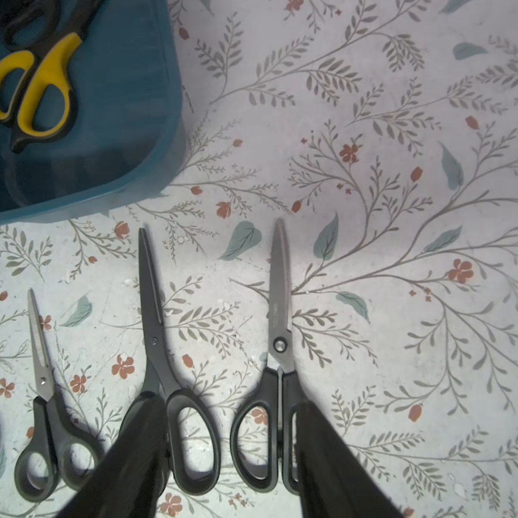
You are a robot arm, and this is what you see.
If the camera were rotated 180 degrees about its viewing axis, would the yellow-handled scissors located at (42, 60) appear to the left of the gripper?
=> no
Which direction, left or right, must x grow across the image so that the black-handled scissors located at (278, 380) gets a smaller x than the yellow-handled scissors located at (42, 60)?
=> left
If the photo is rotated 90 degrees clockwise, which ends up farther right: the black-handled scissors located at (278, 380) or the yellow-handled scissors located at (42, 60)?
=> the yellow-handled scissors
